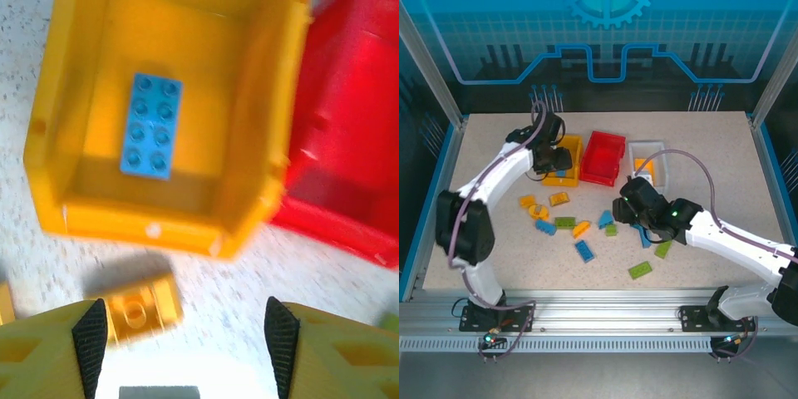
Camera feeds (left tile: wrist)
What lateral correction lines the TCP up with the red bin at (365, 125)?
Approximately 5.4 in to the right.
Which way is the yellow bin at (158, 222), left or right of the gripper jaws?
Pretty sure it's left.
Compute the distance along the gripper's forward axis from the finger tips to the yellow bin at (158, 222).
3.6 in or so.
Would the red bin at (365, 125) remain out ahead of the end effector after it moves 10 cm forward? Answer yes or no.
yes
